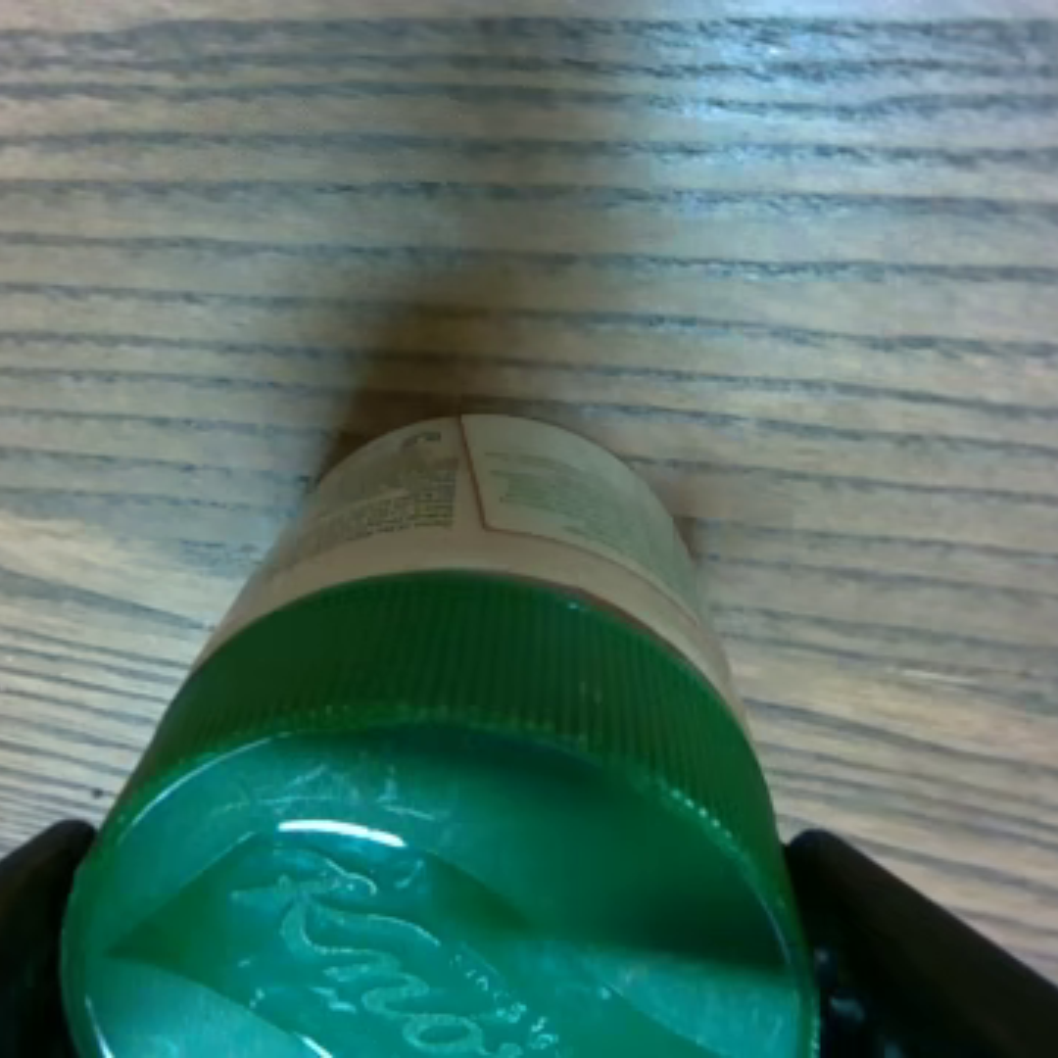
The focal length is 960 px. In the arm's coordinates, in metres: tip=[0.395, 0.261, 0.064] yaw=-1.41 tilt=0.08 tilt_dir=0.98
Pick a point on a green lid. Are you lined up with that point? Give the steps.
Green lid: at (439, 853)
Spot straight below the gripper: (450, 874)
Error right in the picture ≈ 0.000 m
Error up in the picture ≈ 0.018 m
Picture right, in the arm's axes = (cos(yaw), sin(yaw)) = (cos(-1.41), sin(-1.41)) = (0.160, -0.987)
Picture up, in the arm's axes = (-sin(yaw), cos(yaw)) = (0.987, 0.160)
Move = error right × picture right + error up × picture up = 0.000 × (0.160, -0.987) + 0.018 × (0.987, 0.160) = (0.018, 0.003) m
Goal = tip + move = (0.395, 0.261) + (0.018, 0.003) = (0.413, 0.264) m
Distance to move = √(0.018² + 0.003²) = 0.018 m
Lined up (within 0.02 m)? 0.018 < 0.02, so yes
